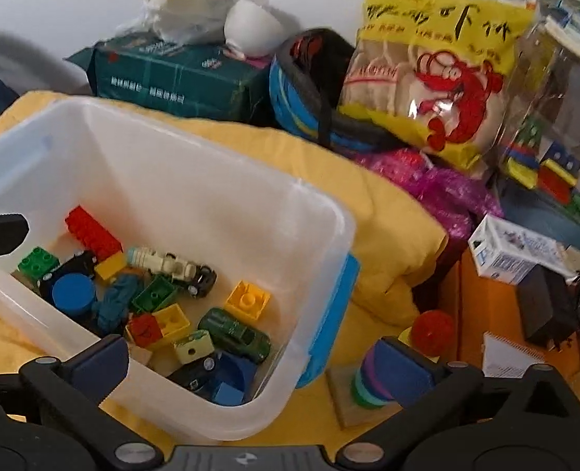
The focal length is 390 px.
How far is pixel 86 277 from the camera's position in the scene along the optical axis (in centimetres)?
30.3

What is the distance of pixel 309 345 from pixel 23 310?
14.5cm

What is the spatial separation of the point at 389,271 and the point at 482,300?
93mm

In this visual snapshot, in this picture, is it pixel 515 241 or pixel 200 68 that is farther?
pixel 200 68

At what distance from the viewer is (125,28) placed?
1.715ft

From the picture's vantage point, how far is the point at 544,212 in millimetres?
365

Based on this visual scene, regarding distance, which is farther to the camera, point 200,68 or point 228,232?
point 200,68

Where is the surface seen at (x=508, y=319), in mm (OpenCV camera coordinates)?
(195, 71, 300)

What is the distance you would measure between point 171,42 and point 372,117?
33.8cm

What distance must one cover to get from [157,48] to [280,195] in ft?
1.338

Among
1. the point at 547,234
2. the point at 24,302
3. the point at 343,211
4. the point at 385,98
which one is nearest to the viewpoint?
the point at 24,302

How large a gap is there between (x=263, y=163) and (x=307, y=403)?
0.645 feet

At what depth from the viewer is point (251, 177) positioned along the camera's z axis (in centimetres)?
28.1

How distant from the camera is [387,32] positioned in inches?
18.36

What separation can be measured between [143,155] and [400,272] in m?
0.246

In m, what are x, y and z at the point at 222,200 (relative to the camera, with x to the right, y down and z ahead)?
(-0.053, -0.028, 0.304)

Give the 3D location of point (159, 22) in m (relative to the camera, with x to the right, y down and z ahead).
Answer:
(-0.190, -0.325, 0.500)

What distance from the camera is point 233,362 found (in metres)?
0.297

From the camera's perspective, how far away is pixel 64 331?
0.156 m

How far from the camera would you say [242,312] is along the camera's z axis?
1.071ft

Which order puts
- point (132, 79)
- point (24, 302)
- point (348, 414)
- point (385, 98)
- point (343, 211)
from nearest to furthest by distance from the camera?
1. point (24, 302)
2. point (343, 211)
3. point (348, 414)
4. point (385, 98)
5. point (132, 79)

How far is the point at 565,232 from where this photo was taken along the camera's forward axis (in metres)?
0.359

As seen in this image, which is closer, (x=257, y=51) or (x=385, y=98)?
(x=385, y=98)
